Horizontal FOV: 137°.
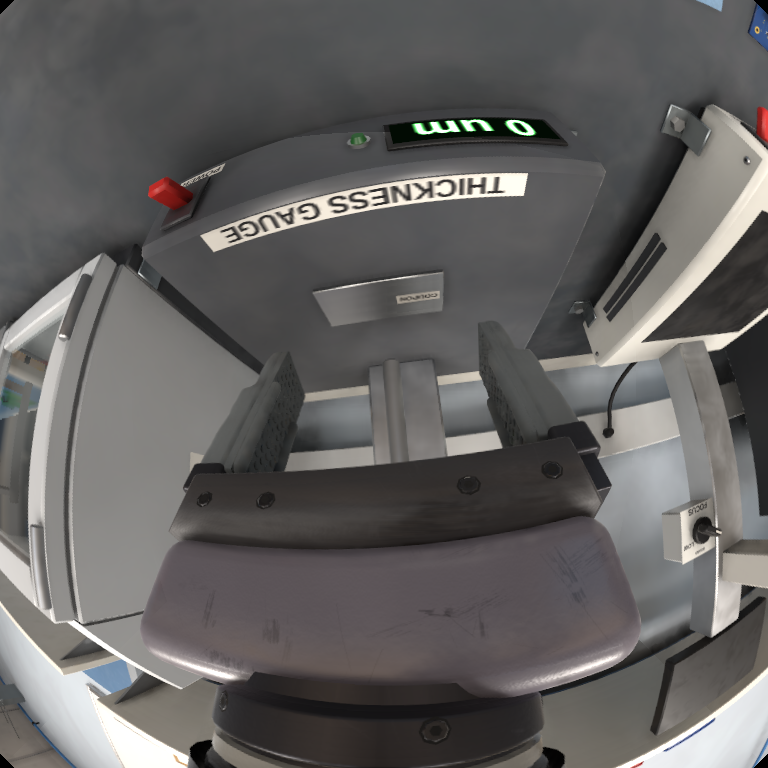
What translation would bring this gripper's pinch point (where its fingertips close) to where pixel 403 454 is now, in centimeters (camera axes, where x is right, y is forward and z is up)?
(0.9, 0.8, -4.7)

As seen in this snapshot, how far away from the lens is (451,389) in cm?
61.2

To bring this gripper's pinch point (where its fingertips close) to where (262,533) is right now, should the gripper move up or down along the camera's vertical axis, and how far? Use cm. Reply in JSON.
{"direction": "down", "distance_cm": 4.1}

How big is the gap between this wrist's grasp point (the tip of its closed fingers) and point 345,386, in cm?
18.3

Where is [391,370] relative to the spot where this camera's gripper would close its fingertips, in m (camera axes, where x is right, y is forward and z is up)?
(0.003, 0.024, -0.004)

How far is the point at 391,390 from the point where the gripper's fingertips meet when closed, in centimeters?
2.5

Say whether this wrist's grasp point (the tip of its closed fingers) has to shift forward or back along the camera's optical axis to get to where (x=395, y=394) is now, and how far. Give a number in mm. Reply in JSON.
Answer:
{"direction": "forward", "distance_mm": 19}

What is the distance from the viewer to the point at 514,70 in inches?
4.13

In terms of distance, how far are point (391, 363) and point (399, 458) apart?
0.173 feet

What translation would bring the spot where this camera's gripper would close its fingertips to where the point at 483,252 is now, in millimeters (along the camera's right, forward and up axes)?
(52, 3, 59)

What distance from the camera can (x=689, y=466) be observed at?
0.264 meters

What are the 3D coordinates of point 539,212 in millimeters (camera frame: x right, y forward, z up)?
(75, 127, 83)

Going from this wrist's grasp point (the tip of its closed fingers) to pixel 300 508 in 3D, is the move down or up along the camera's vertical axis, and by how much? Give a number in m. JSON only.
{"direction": "down", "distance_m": 0.037}

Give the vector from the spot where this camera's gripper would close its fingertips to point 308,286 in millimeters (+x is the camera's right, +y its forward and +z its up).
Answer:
(-44, 21, 44)

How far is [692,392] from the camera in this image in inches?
10.22

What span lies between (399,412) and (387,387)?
0.051 ft

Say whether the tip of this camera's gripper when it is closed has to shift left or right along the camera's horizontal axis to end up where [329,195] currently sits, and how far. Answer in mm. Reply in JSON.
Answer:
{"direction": "left", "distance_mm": 23}

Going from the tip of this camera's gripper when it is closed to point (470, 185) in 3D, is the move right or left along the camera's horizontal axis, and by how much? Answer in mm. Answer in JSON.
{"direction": "right", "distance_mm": 36}

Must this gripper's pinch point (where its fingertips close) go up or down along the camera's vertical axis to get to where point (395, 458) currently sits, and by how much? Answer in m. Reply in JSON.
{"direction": "down", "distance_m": 0.049}
